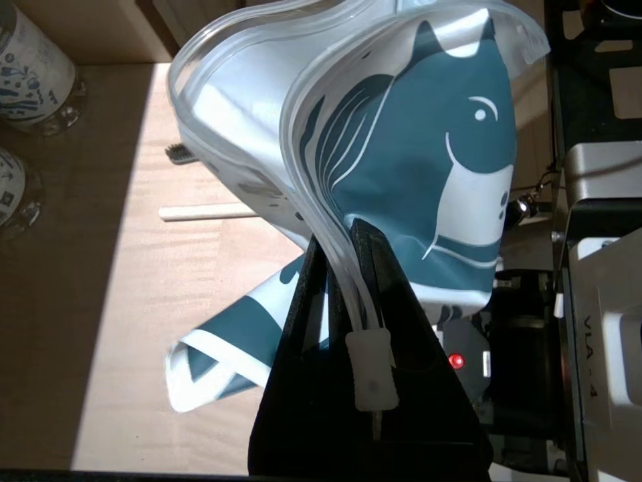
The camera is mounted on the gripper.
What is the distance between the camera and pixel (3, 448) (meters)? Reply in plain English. Somewhere near 0.280m.
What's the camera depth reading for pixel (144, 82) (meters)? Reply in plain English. 0.349m or so.
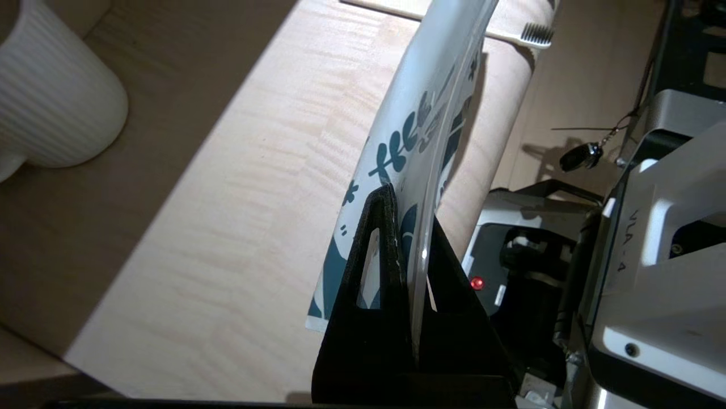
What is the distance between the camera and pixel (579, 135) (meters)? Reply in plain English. Somewhere near 1.106m.
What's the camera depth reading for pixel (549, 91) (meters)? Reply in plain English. 1.153m or so.
